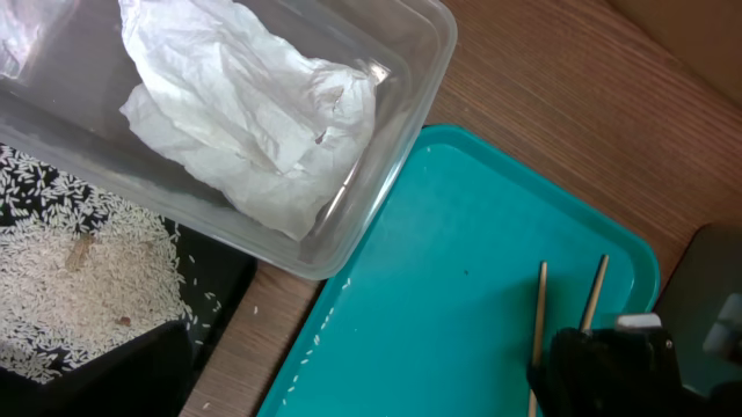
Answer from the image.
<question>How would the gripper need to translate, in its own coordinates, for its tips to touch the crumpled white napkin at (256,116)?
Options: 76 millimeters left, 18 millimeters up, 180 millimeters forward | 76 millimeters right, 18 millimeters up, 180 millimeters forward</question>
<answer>76 millimeters left, 18 millimeters up, 180 millimeters forward</answer>
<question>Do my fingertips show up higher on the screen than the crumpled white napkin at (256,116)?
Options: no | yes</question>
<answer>no</answer>
